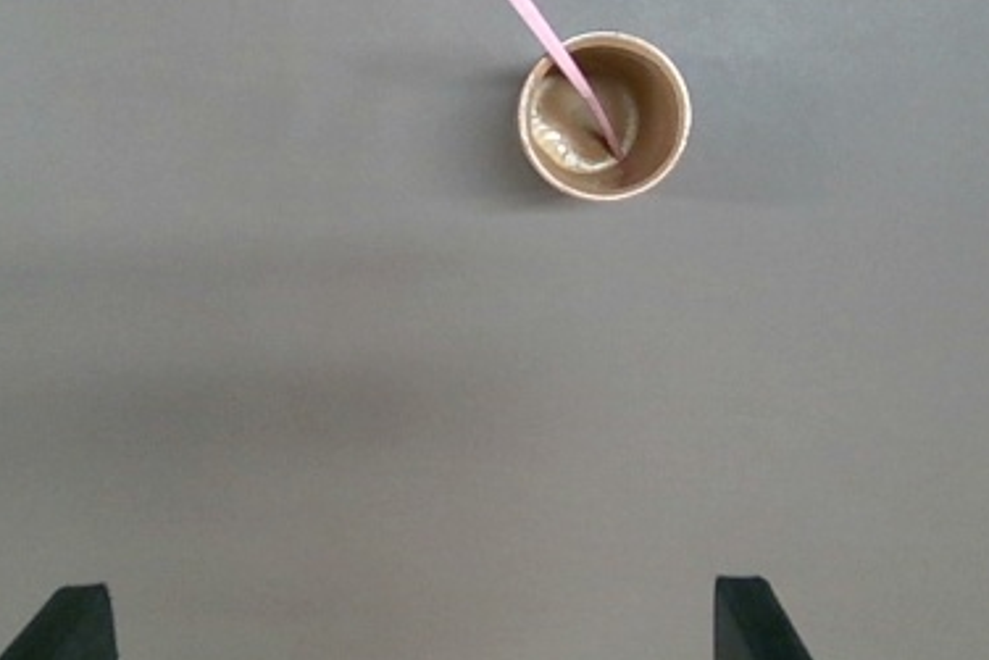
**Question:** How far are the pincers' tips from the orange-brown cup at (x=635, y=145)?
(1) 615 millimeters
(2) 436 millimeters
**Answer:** 2

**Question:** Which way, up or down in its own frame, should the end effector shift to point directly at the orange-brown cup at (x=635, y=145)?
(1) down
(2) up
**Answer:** 2

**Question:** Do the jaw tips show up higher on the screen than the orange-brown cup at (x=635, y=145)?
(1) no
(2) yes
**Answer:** 1

